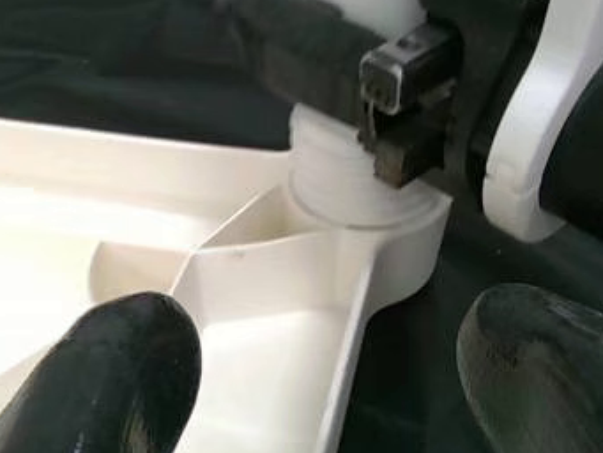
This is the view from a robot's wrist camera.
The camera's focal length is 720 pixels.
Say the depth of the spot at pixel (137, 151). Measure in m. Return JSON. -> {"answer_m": 0.262}
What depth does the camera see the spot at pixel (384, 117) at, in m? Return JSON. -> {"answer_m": 0.173}
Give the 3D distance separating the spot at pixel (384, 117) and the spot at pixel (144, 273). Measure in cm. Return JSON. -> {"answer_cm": 11.2}
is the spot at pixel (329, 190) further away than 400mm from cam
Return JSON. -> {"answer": false}
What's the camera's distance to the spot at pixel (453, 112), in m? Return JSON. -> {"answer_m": 0.163}
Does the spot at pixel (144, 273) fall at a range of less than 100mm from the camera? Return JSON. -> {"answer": false}
